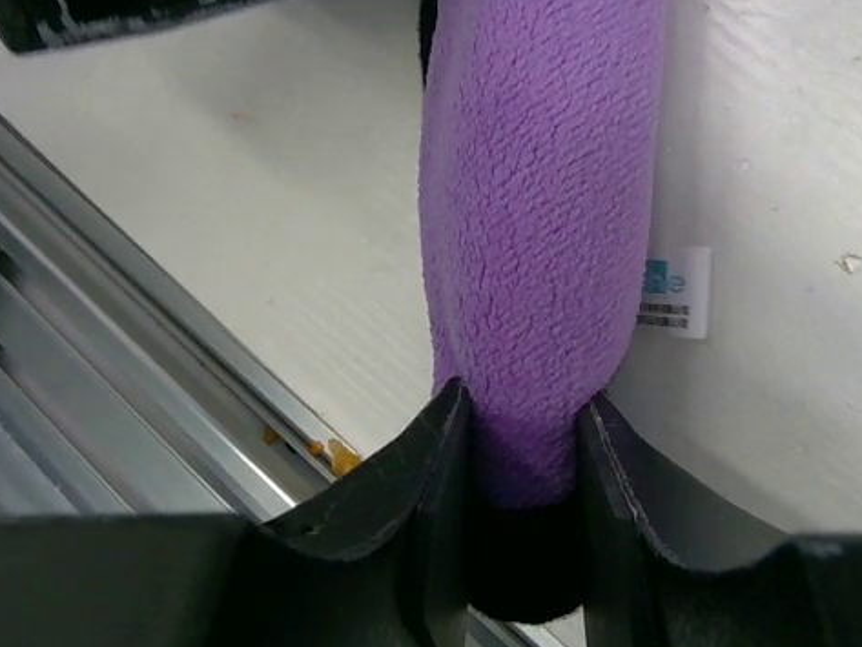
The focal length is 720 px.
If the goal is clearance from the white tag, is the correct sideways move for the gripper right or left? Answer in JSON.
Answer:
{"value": "left"}
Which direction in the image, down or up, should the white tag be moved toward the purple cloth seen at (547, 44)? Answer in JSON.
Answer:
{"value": "up"}
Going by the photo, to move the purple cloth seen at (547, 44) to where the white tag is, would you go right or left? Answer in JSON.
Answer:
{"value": "right"}
